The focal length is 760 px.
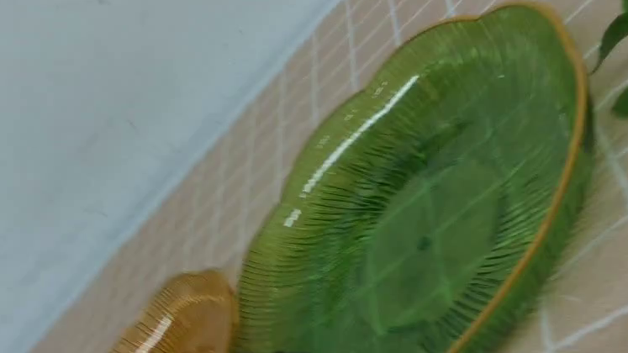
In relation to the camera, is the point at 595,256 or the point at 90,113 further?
the point at 90,113

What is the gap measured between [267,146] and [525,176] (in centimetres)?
35.3

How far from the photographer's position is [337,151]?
0.51 meters

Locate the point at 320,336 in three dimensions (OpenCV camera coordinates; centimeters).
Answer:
(0.4, 9.9, 47.2)

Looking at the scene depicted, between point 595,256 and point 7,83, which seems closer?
point 595,256

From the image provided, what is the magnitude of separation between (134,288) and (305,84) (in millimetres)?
289

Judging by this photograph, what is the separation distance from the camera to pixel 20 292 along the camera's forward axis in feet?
3.11

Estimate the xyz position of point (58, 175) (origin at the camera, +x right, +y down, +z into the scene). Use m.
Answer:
(-0.296, -0.002, 0.861)

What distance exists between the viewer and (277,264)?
505mm

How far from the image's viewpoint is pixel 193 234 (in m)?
0.76

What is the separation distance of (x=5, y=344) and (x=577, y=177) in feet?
2.81

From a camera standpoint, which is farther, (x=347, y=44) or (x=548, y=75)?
(x=347, y=44)

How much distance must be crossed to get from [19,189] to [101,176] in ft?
0.32

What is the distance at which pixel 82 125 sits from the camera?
0.83 m

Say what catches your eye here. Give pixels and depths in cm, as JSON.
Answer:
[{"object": "green plate", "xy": [422, 217], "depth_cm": 47.2}]

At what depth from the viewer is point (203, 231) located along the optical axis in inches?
29.52

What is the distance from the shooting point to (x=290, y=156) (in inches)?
27.11

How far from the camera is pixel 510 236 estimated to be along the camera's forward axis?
1.330ft
